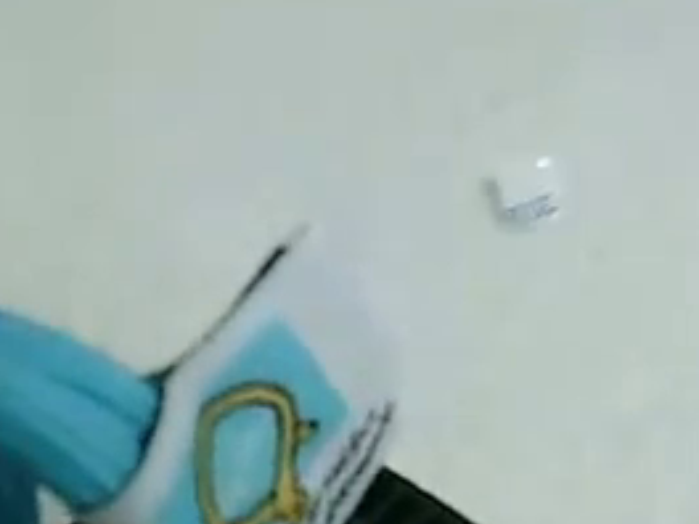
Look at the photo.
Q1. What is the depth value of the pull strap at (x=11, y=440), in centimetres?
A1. 9.0

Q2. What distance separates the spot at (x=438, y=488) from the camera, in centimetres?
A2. 19.9

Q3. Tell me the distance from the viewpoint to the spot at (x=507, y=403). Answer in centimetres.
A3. 20.9

